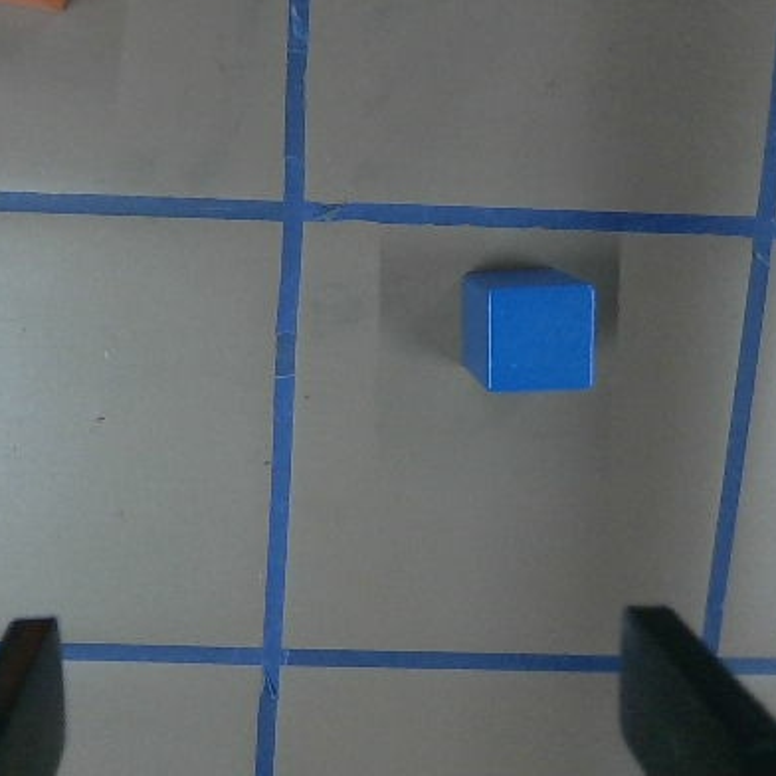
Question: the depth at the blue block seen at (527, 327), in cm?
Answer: About 41.3 centimetres

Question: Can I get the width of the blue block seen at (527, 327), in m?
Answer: About 0.066 metres

